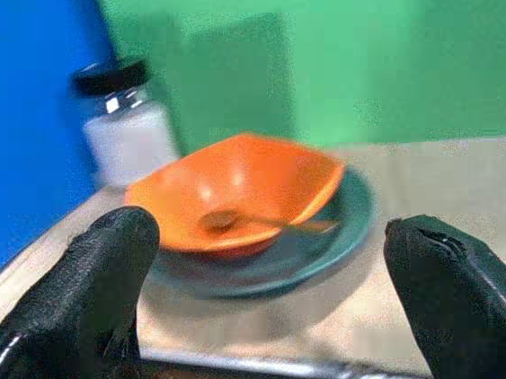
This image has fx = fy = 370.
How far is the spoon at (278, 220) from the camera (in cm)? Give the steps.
Actual span ≈ 13.2 cm
Endpoints: (200, 219), (339, 222)
Apparent span = √((339 − 200)² + (222 − 219)²) = 139 px
Distance = focal length × actual span / apparent span = 370 × 13.2 / 139 = 35.1 cm
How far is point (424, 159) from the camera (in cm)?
42.2
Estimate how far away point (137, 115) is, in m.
0.44
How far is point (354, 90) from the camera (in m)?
0.45
